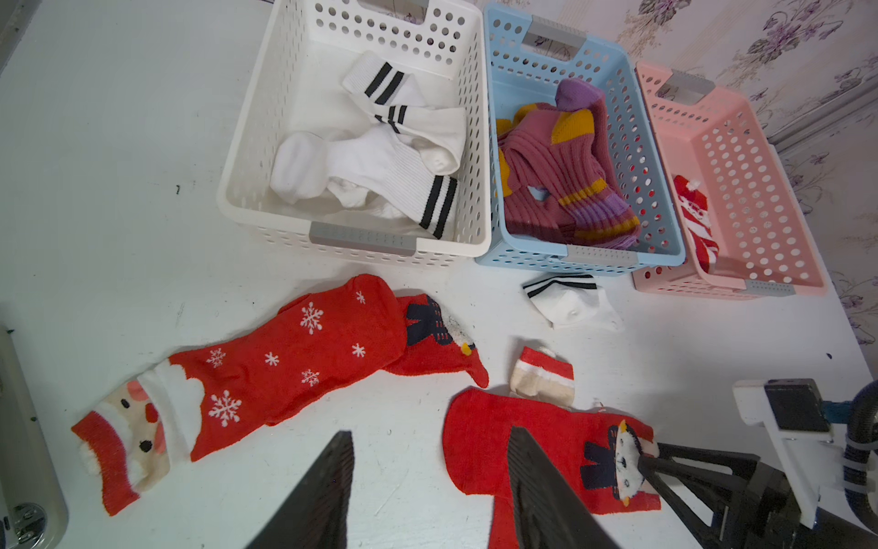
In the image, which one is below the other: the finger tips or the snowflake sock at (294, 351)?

the finger tips

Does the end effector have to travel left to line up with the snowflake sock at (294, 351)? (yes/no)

yes

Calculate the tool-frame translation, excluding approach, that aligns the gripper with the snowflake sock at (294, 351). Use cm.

11.6 centimetres to the left and 8.5 centimetres down

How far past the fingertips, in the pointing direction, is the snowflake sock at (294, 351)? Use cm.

13.9 centimetres

